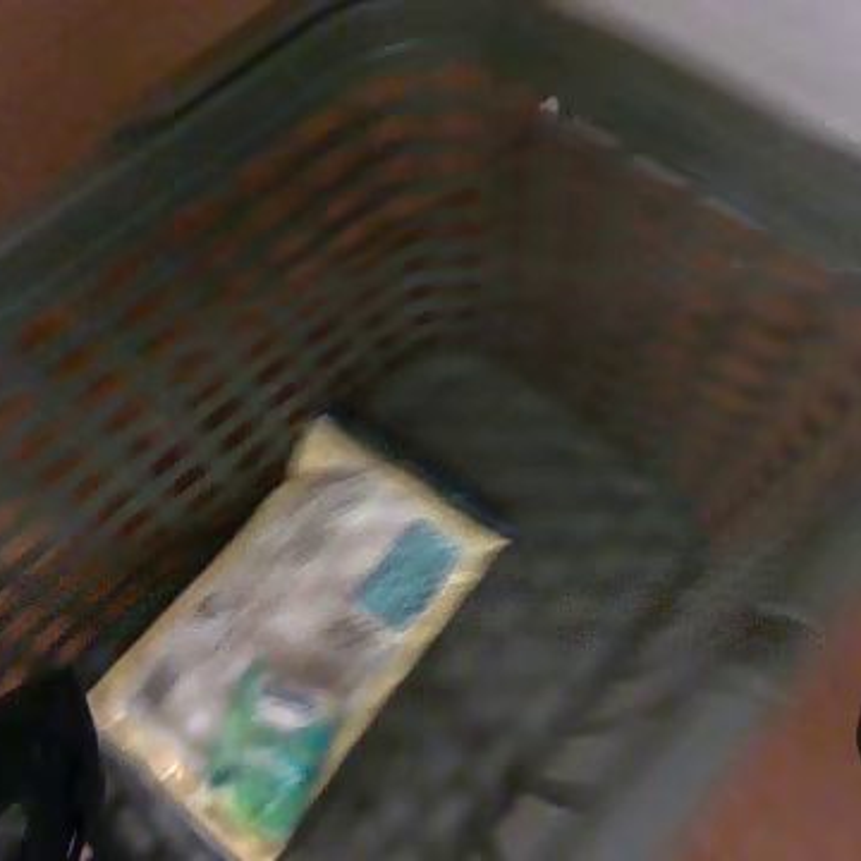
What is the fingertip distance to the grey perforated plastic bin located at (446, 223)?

0.350 m from the fingertips.

